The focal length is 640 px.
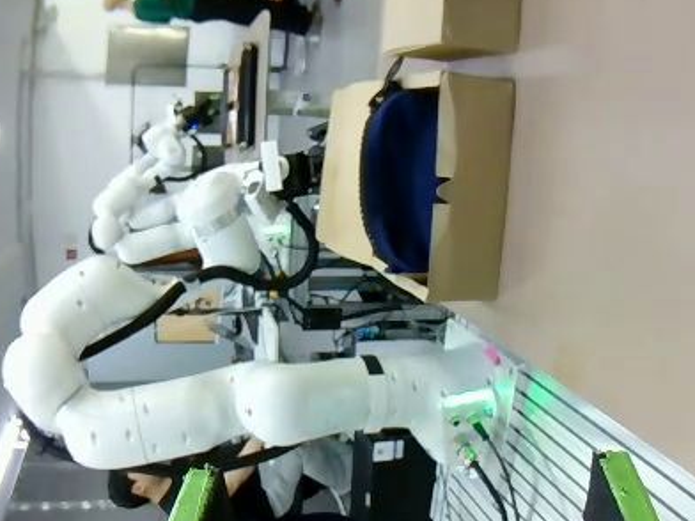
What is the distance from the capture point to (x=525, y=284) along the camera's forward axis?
64.4cm

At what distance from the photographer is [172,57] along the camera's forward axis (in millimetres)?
5404

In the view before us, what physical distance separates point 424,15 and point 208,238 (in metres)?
0.574

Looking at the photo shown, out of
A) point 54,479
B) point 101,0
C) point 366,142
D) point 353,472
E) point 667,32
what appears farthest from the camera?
point 101,0

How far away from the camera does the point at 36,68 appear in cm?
499.3

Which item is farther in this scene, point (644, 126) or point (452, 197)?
point (452, 197)

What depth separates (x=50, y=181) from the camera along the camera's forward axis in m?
5.213

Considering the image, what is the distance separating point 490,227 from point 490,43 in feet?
0.641

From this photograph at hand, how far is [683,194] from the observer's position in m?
0.432

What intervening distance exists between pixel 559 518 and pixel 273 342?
2156 millimetres

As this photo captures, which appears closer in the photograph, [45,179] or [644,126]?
[644,126]

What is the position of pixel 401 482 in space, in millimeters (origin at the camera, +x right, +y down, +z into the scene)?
(216, 895, 2495)

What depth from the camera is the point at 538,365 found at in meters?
0.621

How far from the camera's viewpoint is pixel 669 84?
1.442 ft

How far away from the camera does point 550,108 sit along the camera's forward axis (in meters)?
0.595

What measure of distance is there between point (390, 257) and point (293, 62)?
15.141ft

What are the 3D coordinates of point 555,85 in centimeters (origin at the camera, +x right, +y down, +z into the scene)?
(19.7, -17.0, 58.4)

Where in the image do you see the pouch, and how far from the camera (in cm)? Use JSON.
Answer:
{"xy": [399, 176], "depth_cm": 72.9}
